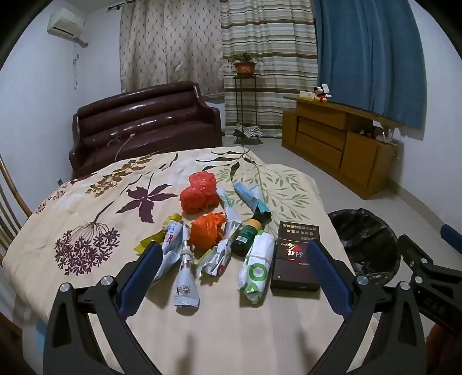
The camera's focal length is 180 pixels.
**Question:** is the red plastic bag located at x=199, y=197 over 4.1 inches wide
(Y/N)
**Answer:** N

**Question:** Now find how far the toy mouse located at x=321, y=91 is from the red plastic bag located at x=199, y=197. I need it in inches. Use a full sentence.
**Answer:** The distance of the red plastic bag located at x=199, y=197 from the toy mouse located at x=321, y=91 is about 74.1 inches.

**Question:** distance camera the toy mouse
I need it in inches. Use a full sentence.
**Answer:** The range from the camera to the toy mouse is 57.9 inches.

